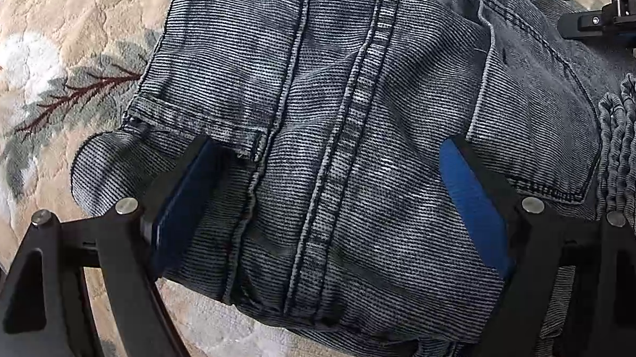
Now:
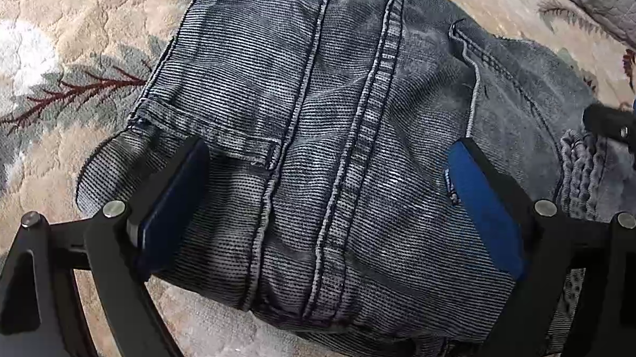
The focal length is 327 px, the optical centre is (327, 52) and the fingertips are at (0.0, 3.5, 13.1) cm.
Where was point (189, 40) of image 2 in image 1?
[177, 28]
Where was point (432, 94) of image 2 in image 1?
[438, 65]
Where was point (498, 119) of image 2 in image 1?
[519, 88]
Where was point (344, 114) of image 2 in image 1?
[332, 95]
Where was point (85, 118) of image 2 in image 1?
[87, 117]
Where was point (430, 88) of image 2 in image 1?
[434, 59]
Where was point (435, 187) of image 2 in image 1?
[435, 173]
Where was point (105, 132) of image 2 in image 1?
[106, 130]
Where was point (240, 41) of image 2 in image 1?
[224, 24]
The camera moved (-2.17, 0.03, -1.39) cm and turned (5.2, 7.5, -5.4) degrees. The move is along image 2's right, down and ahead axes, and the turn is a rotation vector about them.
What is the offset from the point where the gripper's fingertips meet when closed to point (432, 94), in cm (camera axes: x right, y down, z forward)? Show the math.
Match in image 1: (438, 65)
Lens distortion: small
With the camera's turn undone = (438, 65) rotated by (-5.2, -7.5, 5.4) degrees = (390, 102)
Shift in x = 390 - 432 = -42 px
Pixels from centre = 390 - 327 = 63 px
Depth = (focal length * move right - pixels from centre * move ahead) / shift = (327 * (-2.17) - 63 * (-1.39)) / (-42) = (-709.59 - (-87.57)) / (-42) = -622.02 / (-42) = 14.8 cm
Right of the camera: about 5.0 cm
Down from the camera: about 2.0 cm
Offset = (right, down, depth) - fingertips = (5.0, 2.0, 14.8) - (0.0, 3.5, 13.1) = (5.0, -1.5, 1.7) cm
Between the fingers? no
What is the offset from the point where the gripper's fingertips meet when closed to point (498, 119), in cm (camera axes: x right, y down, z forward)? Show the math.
Match in image 1: (519, 88)
Lens distortion: significant, but it mostly cancels in the depth
With the camera's turn undone = (519, 88) rotated by (-5.2, -7.5, 5.4) degrees = (463, 130)
Shift in x = 463 - 498 = -35 px
Pixels from centre = 463 - 327 = 136 px
Depth = (focal length * move right - pixels from centre * move ahead) / shift = (327 * (-2.17) - 136 * (-1.39)) / (-35) = (-709.59 - (-189.04)) / (-35) = -520.55 / (-35) = 14.9 cm
Right of the camera: about 8.8 cm
Down from the camera: about 3.4 cm
Offset = (right, down, depth) - fingertips = (8.8, 3.4, 14.9) - (0.0, 3.5, 13.1) = (8.8, -0.1, 1.8) cm
Between the fingers? no
